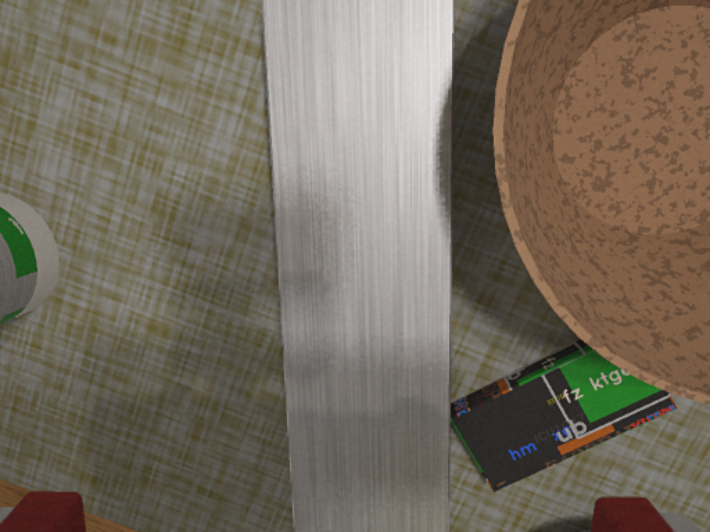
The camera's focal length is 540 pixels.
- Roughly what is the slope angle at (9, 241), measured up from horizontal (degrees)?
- approx. 90°
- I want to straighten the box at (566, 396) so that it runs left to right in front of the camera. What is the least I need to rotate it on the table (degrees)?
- approx. 31°
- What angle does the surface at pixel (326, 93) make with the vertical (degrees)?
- approx. 90°
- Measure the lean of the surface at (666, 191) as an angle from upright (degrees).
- approx. 90°
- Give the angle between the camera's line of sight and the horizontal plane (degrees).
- approx. 77°
